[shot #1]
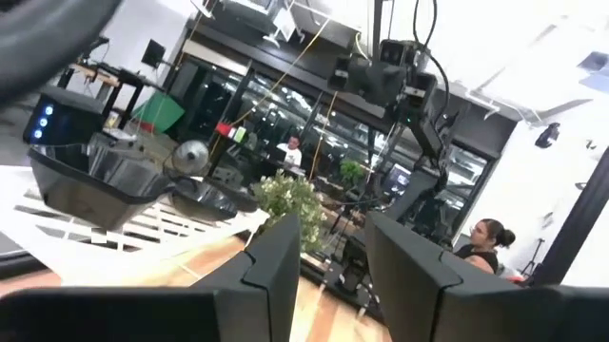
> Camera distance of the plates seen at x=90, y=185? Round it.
0.2 metres
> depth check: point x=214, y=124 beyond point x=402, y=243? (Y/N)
Y
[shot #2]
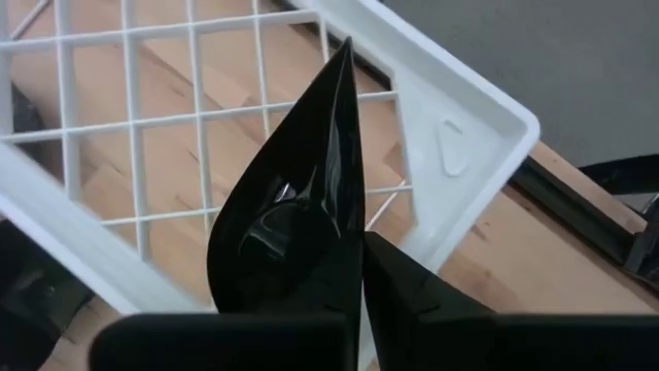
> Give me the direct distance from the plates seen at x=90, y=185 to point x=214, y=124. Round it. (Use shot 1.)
5.0 metres
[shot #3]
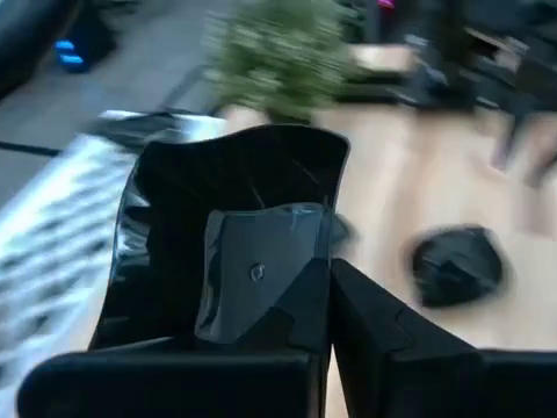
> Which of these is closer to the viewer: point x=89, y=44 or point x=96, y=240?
Point x=96, y=240
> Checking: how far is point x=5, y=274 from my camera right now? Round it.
0.3 metres
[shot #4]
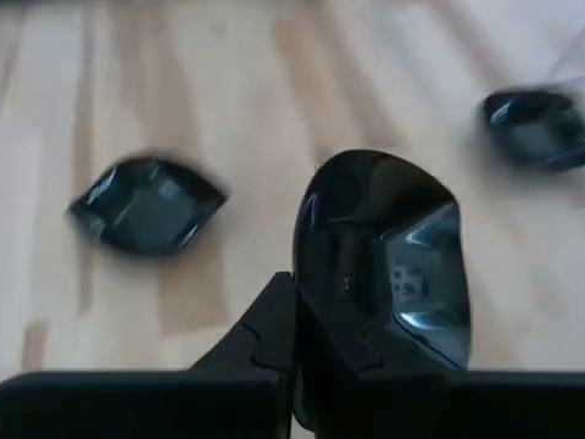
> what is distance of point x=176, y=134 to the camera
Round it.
0.3 metres
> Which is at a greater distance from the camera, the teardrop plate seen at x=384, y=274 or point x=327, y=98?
Point x=327, y=98
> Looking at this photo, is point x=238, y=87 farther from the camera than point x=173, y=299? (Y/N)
Y
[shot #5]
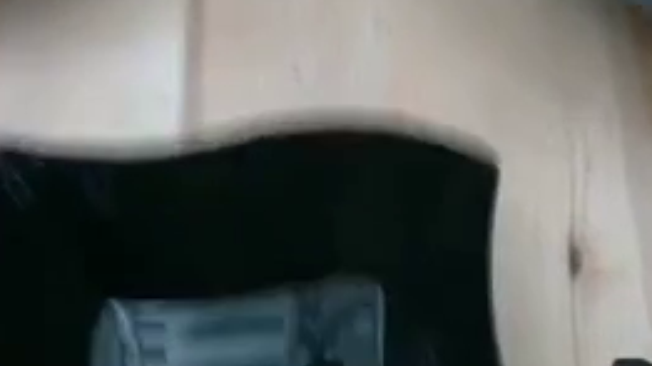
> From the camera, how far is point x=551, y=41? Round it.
0.2 metres
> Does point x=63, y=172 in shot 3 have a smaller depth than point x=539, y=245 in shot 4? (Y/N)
N
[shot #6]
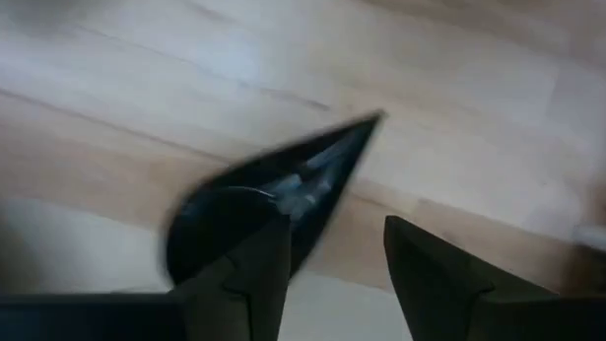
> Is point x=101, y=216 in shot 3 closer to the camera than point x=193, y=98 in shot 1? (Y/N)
Y
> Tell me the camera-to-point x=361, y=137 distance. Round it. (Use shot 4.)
0.3 metres
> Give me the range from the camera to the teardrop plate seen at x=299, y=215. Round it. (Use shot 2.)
0.1 metres
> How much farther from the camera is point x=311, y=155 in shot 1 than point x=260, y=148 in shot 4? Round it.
4.5 metres
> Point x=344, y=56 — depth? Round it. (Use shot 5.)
0.2 metres
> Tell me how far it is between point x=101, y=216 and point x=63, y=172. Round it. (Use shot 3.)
0.1 metres
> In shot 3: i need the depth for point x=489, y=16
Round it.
0.3 metres
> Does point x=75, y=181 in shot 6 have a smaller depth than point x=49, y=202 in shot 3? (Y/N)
Y
